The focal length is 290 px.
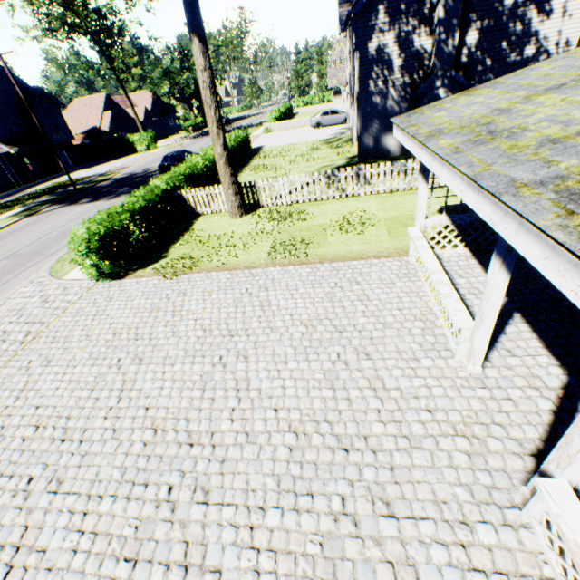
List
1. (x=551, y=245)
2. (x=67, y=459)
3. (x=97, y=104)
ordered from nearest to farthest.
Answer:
(x=551, y=245) < (x=67, y=459) < (x=97, y=104)

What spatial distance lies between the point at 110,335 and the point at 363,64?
56.8 feet

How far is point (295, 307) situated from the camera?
23.8 ft

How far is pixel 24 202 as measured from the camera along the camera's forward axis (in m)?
24.1

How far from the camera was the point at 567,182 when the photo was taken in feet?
7.52

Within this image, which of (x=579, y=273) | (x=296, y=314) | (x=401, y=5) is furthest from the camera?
(x=401, y=5)

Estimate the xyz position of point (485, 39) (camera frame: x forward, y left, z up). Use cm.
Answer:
(1412, -951, 1220)

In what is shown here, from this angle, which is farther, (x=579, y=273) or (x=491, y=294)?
(x=491, y=294)

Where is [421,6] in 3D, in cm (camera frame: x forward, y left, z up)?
(1370, -623, 1338)

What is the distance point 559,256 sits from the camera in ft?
6.41

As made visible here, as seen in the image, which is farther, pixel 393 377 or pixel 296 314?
pixel 296 314

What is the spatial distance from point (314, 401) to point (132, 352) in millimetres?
4544

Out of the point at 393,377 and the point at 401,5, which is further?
the point at 401,5

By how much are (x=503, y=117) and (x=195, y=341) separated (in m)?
6.96

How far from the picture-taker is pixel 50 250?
1363 centimetres

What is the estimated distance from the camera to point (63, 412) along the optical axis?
5.73m

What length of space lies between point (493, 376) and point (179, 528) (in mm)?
5301

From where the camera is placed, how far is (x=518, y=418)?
430cm

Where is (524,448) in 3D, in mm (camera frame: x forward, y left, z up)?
(3979, -3214, -2170)

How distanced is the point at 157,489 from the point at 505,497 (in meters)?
4.70

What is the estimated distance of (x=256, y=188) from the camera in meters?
13.1

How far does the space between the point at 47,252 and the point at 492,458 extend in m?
17.4

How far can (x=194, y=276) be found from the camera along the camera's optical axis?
936cm
